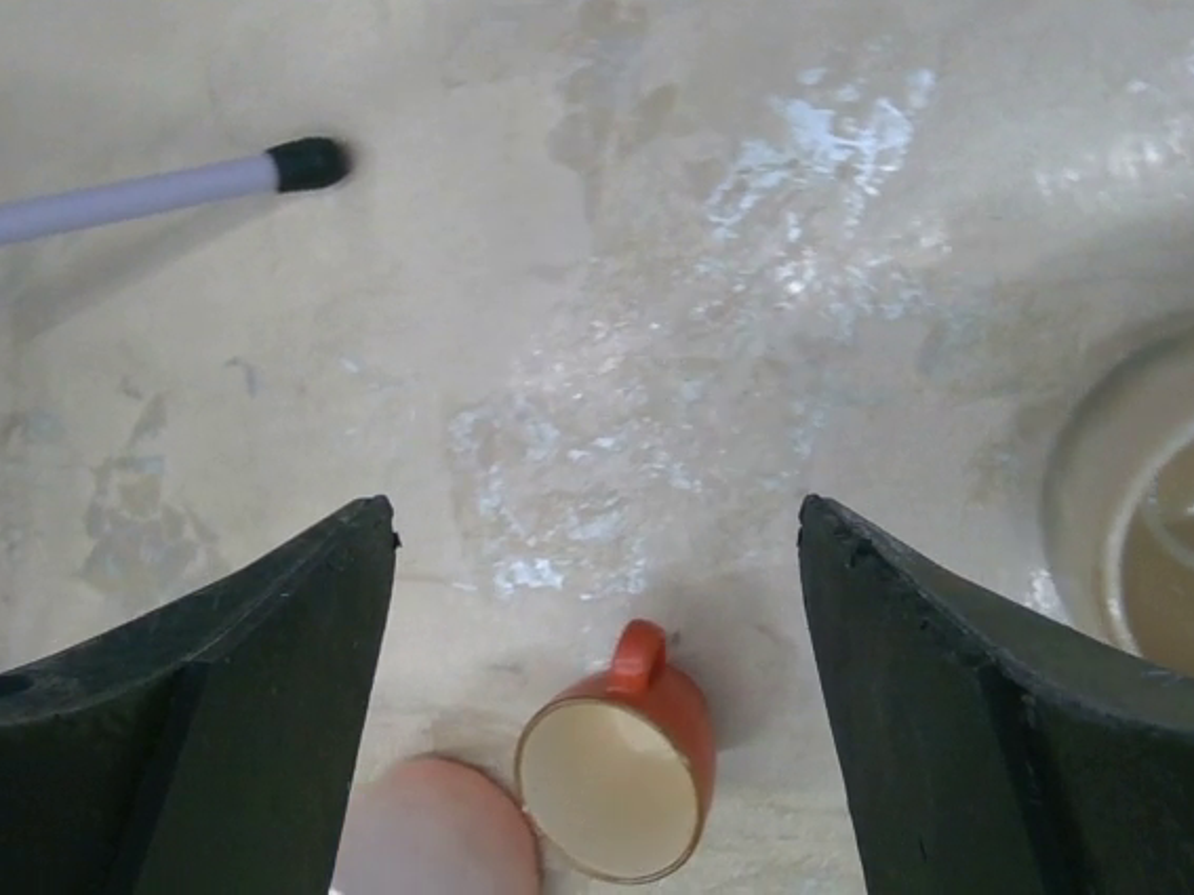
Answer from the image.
the orange cup at (x=615, y=759) measured width (cm) = 7
